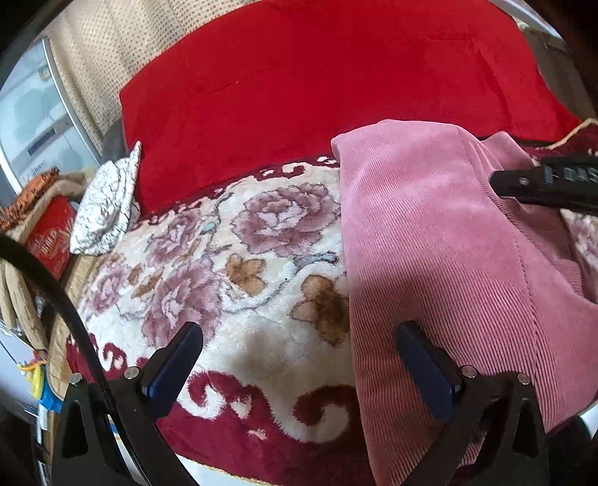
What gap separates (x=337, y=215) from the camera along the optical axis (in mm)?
260

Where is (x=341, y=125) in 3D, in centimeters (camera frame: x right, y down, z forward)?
(8.5, -25.9, 39.2)

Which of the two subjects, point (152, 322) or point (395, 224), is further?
point (152, 322)

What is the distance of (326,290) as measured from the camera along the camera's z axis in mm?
200

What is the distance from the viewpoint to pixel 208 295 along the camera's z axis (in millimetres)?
225

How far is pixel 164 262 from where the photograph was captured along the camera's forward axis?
0.316m

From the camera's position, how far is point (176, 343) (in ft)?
0.287

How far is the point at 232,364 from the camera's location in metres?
0.174

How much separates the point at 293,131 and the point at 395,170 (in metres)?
0.340

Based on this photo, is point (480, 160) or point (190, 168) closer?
point (480, 160)

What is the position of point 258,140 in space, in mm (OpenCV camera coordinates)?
(-84, -248, 437)

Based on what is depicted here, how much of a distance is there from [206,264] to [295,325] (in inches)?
5.28

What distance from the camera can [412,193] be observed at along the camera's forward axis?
5.22 inches

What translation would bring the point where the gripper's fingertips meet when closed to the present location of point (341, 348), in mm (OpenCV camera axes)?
(32, 34, 30)

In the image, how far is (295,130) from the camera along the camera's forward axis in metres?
0.415

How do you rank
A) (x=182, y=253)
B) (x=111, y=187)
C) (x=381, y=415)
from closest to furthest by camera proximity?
(x=381, y=415)
(x=182, y=253)
(x=111, y=187)

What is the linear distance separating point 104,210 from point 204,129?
0.341 meters

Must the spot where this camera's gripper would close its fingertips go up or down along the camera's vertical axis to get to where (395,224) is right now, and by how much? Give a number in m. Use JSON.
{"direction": "up", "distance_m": 0.055}

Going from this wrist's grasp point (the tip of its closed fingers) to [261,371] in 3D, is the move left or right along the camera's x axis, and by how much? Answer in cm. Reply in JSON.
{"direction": "left", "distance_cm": 2.9}

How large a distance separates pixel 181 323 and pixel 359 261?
19.2cm

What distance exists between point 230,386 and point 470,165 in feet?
0.835

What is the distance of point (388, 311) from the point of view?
112mm

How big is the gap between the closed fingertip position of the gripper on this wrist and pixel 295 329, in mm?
59

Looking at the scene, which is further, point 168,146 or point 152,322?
point 168,146

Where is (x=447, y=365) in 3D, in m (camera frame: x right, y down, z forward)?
(0.055, 0.039, 0.064)

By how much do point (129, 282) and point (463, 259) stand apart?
444 millimetres

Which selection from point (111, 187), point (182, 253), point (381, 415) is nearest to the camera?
point (381, 415)
